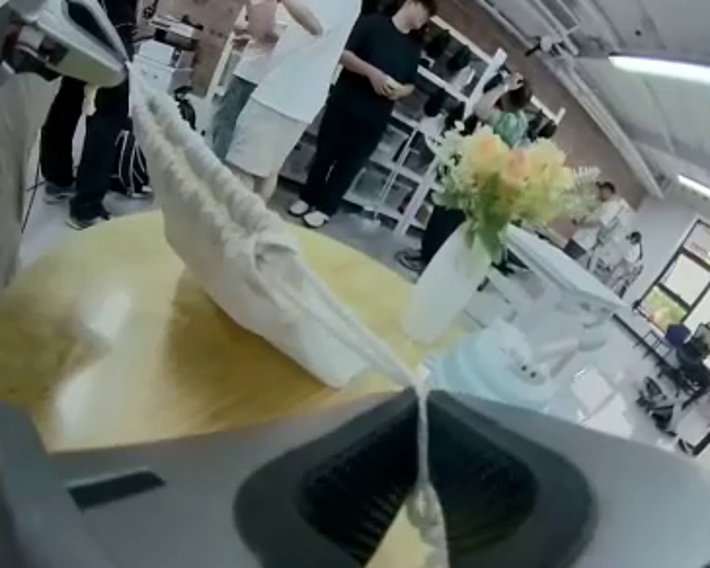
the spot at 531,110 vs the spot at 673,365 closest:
The spot at 531,110
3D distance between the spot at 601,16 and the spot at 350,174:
9 ft
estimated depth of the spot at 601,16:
4 ft
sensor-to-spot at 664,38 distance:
3 ft
